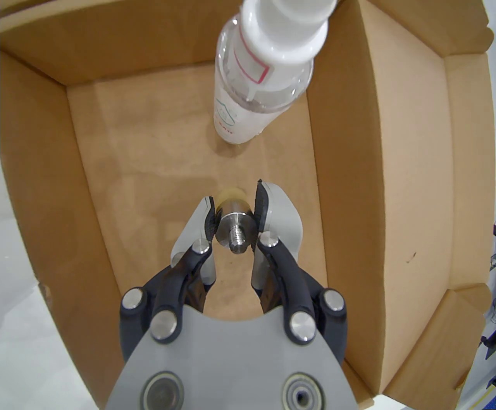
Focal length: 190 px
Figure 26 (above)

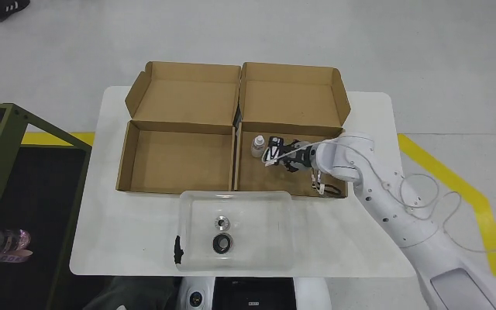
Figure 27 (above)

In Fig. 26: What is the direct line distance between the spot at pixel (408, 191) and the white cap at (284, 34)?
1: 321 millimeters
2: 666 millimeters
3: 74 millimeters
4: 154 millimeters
4
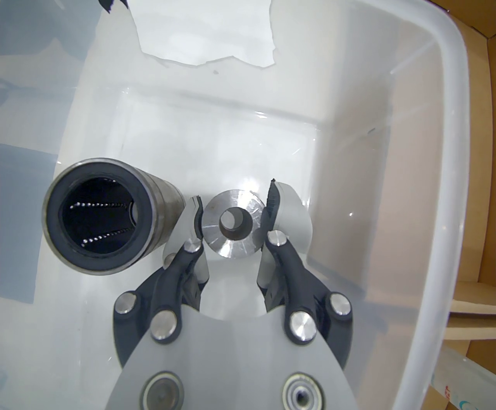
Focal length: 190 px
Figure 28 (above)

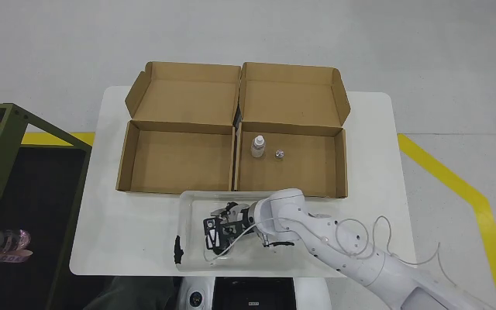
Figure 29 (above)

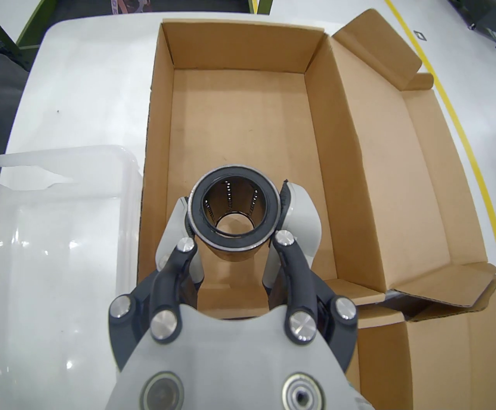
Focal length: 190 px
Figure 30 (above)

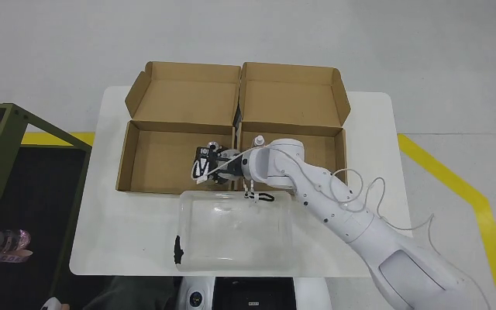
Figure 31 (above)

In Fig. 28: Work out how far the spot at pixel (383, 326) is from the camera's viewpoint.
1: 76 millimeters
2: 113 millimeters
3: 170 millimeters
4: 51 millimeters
1
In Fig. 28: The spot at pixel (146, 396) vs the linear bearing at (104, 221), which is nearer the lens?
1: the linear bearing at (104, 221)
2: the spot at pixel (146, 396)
2
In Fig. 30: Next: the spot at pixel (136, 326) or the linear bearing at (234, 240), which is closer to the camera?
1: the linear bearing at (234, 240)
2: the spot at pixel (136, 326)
2
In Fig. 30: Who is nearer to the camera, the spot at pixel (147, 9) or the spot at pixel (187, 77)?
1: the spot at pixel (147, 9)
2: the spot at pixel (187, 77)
2
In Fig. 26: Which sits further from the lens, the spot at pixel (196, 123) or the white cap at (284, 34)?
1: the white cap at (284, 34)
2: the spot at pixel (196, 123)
2
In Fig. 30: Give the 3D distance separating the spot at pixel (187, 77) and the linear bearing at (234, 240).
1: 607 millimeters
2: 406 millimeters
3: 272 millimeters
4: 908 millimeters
3
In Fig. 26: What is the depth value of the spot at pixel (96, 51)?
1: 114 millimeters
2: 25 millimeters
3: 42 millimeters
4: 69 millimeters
1
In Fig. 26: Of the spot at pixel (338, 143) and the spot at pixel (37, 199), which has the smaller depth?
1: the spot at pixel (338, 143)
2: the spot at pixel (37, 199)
2
